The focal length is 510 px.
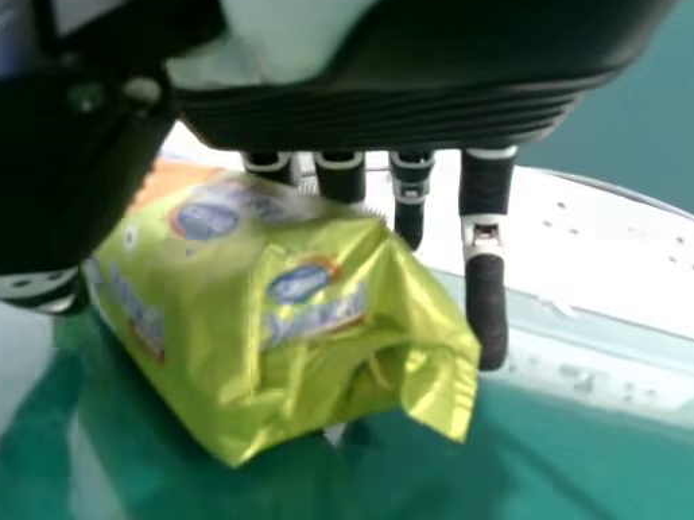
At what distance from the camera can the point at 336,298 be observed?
3.75 inches

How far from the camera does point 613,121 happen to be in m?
0.440

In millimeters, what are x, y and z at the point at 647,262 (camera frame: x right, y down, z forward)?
(246, 0, 374)

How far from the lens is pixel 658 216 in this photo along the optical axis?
39.6cm

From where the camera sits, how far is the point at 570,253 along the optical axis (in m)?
0.379

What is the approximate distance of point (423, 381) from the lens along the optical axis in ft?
0.323

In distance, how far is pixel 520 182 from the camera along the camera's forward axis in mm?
414

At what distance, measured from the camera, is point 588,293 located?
36.6 cm

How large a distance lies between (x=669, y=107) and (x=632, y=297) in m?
0.208

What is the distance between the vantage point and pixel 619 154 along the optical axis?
17.55 inches

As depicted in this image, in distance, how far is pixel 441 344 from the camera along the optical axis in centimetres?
10.1

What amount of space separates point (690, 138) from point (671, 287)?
6.82 inches

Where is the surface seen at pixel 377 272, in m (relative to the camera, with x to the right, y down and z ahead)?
(0.006, 0.002, 0.099)

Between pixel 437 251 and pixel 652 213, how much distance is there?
0.203 meters

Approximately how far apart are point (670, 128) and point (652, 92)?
1.56 inches

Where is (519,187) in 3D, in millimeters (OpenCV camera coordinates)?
(144, -62, 410)
